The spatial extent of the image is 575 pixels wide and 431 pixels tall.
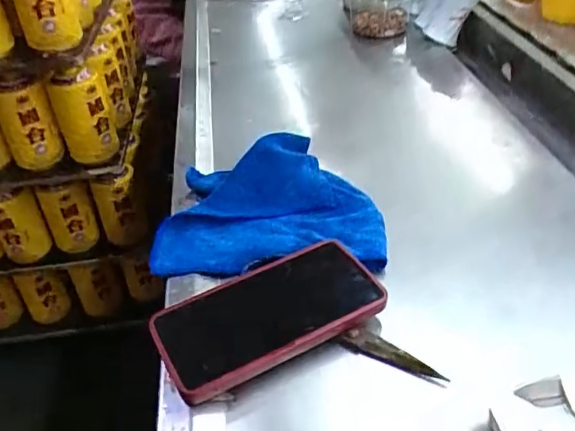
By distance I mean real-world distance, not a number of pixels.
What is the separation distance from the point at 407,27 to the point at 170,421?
0.866 metres

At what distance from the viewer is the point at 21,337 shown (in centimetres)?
121.5

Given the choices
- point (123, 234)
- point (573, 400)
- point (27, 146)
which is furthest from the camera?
point (123, 234)

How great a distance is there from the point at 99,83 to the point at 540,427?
2.787 ft

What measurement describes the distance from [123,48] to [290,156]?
0.696 metres

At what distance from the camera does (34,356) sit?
1226 mm

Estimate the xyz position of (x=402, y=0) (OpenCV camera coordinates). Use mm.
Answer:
(211, -396, 1035)

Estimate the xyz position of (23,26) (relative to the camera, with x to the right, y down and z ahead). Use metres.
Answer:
(-0.388, -0.278, 0.806)

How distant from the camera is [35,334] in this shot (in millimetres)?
1225

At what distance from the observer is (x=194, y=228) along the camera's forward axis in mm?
512

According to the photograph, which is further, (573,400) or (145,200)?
(145,200)

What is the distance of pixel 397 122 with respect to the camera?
1.387 meters

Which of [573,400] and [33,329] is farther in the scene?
[33,329]

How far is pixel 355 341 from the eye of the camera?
0.409 metres

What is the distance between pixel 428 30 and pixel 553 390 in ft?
2.599

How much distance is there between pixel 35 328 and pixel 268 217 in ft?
3.061

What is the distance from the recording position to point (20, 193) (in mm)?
975

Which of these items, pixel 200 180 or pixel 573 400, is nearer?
pixel 573 400

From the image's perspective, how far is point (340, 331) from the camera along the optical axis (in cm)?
40.8

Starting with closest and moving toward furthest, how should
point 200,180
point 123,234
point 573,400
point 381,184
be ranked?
1. point 573,400
2. point 200,180
3. point 123,234
4. point 381,184

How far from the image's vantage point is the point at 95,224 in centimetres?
105.2

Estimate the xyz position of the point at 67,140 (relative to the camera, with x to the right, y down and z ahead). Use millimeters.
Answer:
(-380, -130, 952)

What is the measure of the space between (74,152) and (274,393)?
0.726m
